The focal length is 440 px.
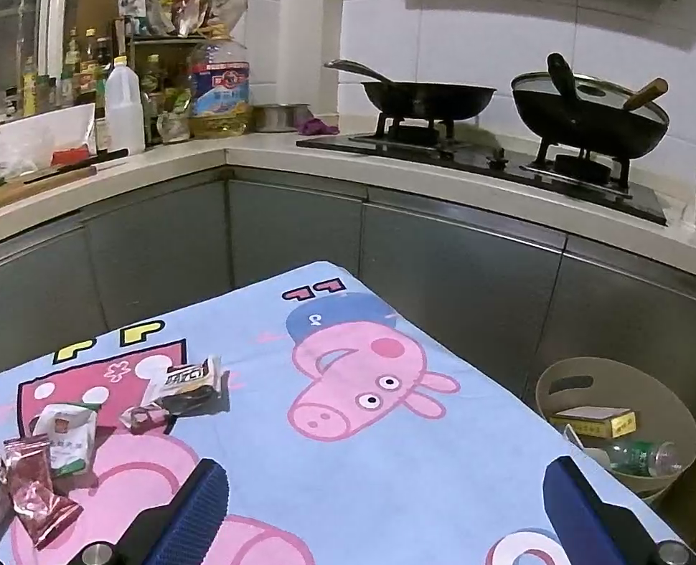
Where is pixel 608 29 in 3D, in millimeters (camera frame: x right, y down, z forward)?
(635, -682, 845)

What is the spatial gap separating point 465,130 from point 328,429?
106.1 cm

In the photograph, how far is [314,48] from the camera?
125.8 centimetres

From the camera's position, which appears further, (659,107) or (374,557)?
(659,107)

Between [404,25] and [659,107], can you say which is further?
[404,25]

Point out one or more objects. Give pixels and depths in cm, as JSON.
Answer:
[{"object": "dark wrapper", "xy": [190, 384], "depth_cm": 36.4}, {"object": "white packet", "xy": [64, 438], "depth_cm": 29.6}, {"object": "red shiny wrapper", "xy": [36, 488], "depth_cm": 24.5}]

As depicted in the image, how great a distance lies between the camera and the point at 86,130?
107.7 centimetres

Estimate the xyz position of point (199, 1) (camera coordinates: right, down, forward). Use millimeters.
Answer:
(-481, -908, 1140)

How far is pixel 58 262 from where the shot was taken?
704 mm

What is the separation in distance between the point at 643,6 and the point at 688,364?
35.26 inches

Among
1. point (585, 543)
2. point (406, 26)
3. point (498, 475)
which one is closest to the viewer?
point (585, 543)

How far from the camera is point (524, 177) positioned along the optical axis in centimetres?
71.0

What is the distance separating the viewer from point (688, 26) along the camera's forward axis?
71.1 centimetres

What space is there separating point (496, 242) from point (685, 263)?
31.7 centimetres

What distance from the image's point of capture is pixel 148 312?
3.031 feet

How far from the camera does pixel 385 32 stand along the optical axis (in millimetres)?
1206

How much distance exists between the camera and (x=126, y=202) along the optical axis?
2.653ft

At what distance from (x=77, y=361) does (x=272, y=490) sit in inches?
11.33
